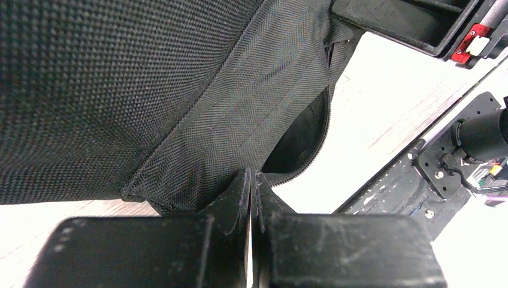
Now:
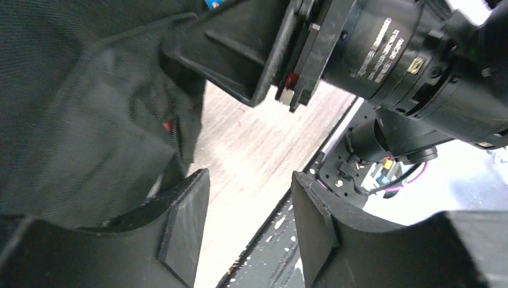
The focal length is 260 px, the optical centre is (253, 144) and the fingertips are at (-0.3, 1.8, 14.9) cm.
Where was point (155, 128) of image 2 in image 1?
[319, 53]
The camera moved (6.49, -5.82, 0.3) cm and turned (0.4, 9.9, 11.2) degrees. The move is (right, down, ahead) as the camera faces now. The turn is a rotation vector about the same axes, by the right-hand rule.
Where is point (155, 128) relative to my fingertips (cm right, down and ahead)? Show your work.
Match in image 1: (319, 53)
Lens distortion: small
With the camera's turn undone = (319, 53) rotated by (-0.4, -9.9, -11.2) degrees = (255, 51)
Parallax in x = 255 - 155 = 100 px
Pixels from centre = 255 - 253 = 2 px
Depth = (focal length * move right - pixels from centre * move ahead) / parallax = (260 * 6.49 - 2 * 0.3) / 100 = (1687.4 - 0.6) / 100 = 1686.8 / 100 = 16.9 cm
Right of the camera = (x - centre x) * depth / focal length = (155 - 253) * 16.9 / 260 = -6.4 cm
Down from the camera = (y - centre y) * depth / focal length = (128 - 144) * 16.9 / 260 = -1.0 cm
Offset = (right, down, depth) - fingertips = (-6.4, -1.0, 16.9) - (-0.3, 1.8, 14.9) = (-6.1, -2.8, 2.0) cm
Between the fingers? no
